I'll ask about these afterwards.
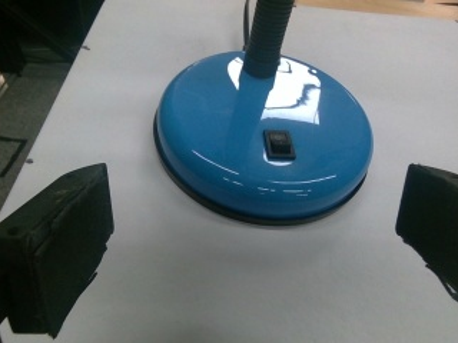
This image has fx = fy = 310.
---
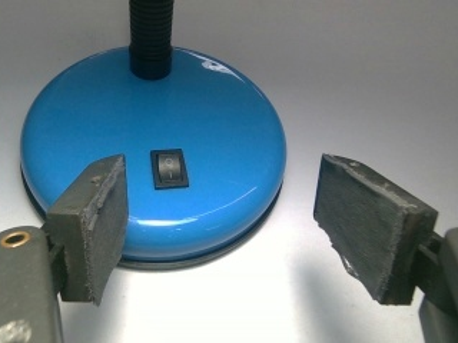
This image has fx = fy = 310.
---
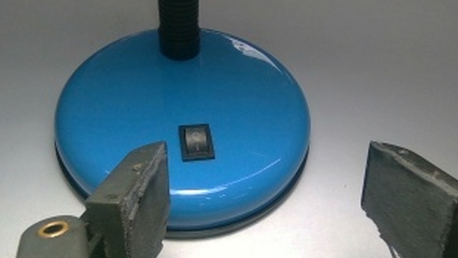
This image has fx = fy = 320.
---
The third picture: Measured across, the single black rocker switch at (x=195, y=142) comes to 0.5in.
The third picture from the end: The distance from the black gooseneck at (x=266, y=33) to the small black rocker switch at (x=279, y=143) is 2.9in.
